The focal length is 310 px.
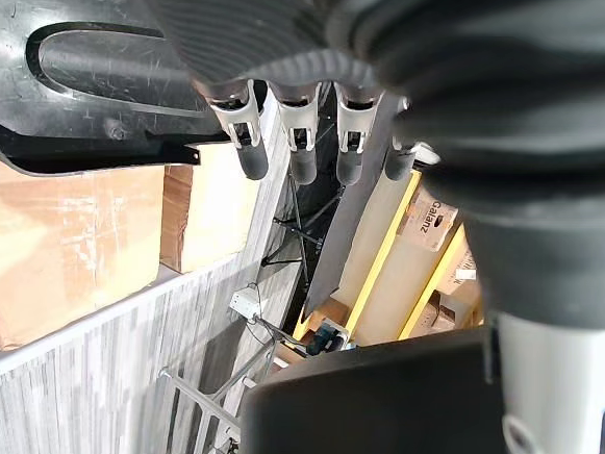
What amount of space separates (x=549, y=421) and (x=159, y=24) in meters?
0.117

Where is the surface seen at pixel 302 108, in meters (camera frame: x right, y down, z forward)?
(0.000, -0.051, 0.138)

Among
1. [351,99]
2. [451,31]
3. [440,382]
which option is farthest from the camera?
[351,99]

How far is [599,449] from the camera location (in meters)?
0.059

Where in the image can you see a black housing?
(96,85)

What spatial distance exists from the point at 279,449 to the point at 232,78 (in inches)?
4.48

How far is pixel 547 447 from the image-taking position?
2.36 inches

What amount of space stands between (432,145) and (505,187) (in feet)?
0.049

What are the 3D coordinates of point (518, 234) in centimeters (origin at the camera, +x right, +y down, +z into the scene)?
(3.6, 0.1, 5.0)

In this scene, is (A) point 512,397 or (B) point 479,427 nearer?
(A) point 512,397

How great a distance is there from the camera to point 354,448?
0.094 metres

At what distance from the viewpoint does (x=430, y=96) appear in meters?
0.055

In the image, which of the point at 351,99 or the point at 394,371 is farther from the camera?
the point at 351,99

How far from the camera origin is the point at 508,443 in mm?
69

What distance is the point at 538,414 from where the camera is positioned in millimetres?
58

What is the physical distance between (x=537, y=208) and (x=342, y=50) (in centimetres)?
5.0

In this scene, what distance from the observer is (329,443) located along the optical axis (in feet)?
0.318

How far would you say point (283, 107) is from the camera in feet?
0.453
